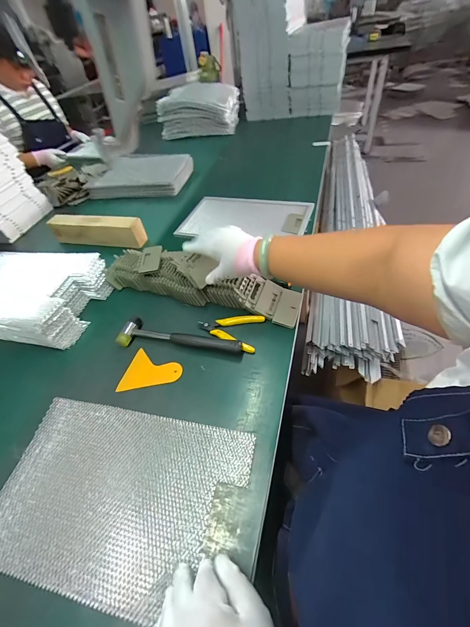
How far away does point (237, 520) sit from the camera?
0.329 m

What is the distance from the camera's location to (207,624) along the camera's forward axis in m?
0.227

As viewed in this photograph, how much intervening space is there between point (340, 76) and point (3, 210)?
133.1cm

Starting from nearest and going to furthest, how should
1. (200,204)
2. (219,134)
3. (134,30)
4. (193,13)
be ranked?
(134,30) → (200,204) → (219,134) → (193,13)

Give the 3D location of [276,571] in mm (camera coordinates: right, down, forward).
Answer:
(50, 309, 330)

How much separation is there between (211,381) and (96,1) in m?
0.449

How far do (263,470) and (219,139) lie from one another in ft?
4.599

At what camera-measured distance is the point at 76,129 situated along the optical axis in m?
1.409

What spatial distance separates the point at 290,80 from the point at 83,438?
4.722ft

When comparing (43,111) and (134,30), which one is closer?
(134,30)

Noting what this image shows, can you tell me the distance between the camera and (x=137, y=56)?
0.265m

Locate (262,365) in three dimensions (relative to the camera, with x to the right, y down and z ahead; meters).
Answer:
(0.045, 0.086, 0.460)

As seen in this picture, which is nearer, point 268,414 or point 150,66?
point 150,66

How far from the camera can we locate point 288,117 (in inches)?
49.64

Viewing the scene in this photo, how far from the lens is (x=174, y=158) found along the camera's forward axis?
0.941 m

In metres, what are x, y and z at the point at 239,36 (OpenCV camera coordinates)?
(0.016, -1.025, 1.020)

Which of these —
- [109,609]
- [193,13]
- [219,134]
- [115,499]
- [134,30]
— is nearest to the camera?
[134,30]

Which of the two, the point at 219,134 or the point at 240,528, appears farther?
the point at 219,134

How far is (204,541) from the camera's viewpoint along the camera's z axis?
32.0cm

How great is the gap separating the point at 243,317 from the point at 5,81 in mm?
1622

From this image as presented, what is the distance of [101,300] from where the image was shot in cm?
61.8

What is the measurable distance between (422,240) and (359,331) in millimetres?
299

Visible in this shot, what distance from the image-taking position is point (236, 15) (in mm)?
981
